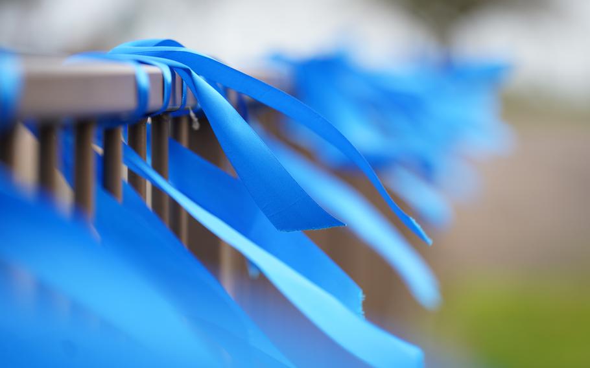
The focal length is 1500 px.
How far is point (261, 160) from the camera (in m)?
1.283
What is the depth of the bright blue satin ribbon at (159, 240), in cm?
119.4
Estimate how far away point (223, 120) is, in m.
1.231
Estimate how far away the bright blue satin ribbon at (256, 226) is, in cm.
132.5
